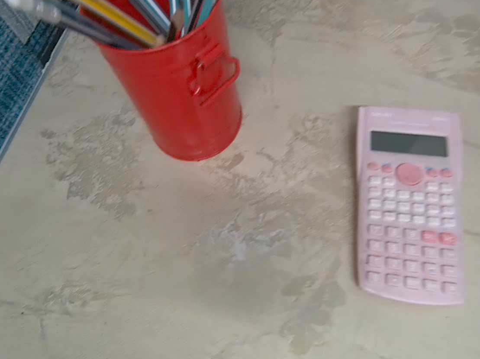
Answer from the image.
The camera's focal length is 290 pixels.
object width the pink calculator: 78 mm
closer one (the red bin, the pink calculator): The red bin
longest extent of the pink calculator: 152 mm
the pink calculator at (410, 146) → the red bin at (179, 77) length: 190 mm
